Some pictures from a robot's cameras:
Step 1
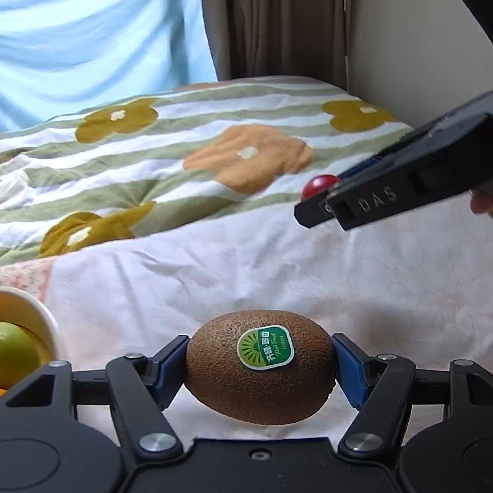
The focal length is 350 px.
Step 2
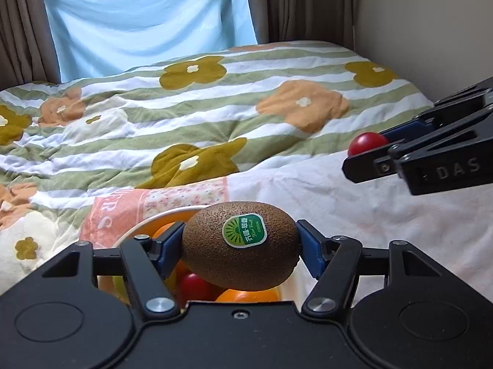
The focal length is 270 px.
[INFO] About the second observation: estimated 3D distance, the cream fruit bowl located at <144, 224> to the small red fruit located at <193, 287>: 93mm.
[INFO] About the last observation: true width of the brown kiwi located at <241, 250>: 59mm.
